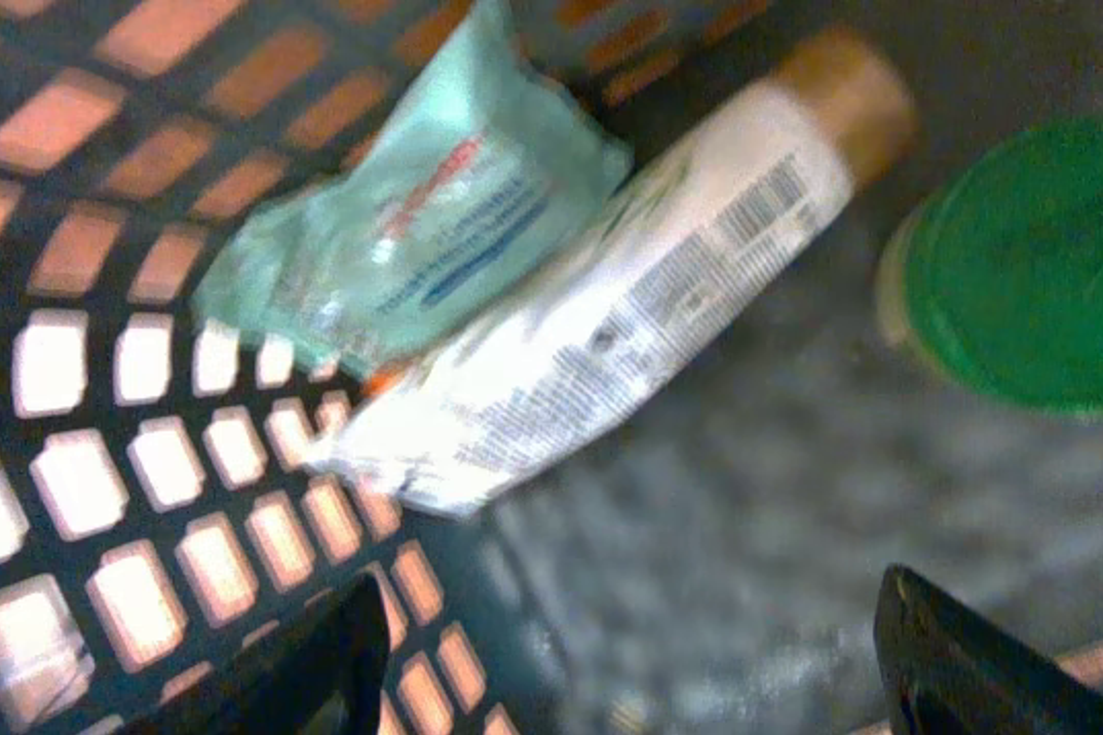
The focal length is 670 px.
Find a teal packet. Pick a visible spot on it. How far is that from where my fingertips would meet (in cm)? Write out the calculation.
Where the fingertips would meet: pixel (629, 607), depth ≈ 9.5 cm
Teal packet: pixel (362, 263), depth ≈ 19.2 cm
Forward = object depth - fingertip depth = 19.2 - 9.5 = 9.7 cm
Right of the fingertips ≈ -7.8 cm
Down from the fingertips ≈ -6.5 cm
Distance = √(forward² + right² + down²) = √(9.7² + (-7.8)² + (-6.5)²) = 14.0 cm
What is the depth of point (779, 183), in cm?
18.9
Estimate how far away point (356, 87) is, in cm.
16.4
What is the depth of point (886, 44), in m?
0.23
